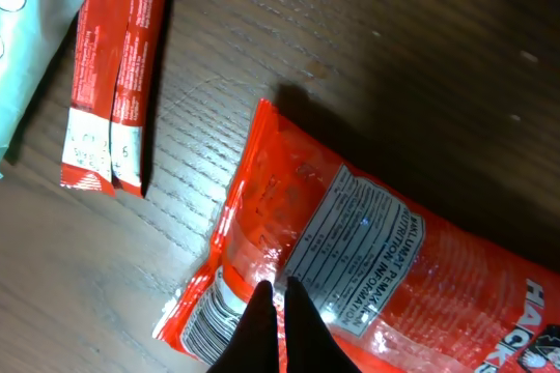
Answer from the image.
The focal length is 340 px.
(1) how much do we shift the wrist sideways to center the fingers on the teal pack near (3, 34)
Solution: Left by 79mm
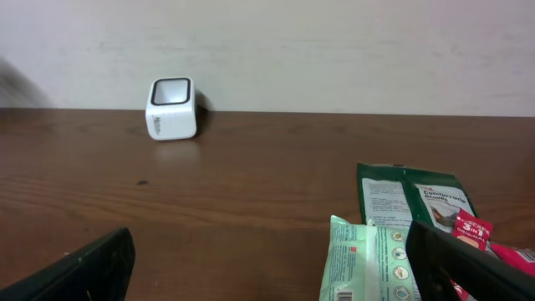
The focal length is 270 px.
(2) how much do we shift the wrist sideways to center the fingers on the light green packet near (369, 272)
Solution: Right by 92mm
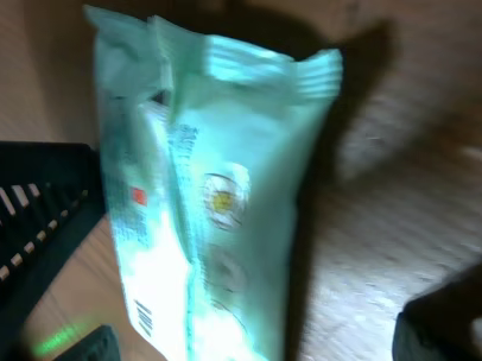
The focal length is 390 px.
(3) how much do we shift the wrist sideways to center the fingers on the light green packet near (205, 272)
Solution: Left by 11mm
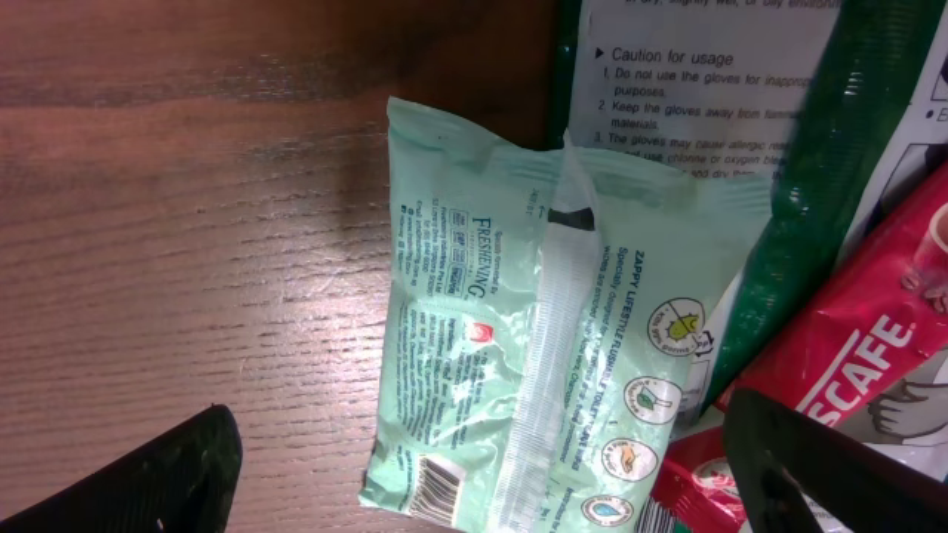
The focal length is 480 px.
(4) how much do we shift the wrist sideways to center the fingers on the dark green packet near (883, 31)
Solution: Right by 88mm
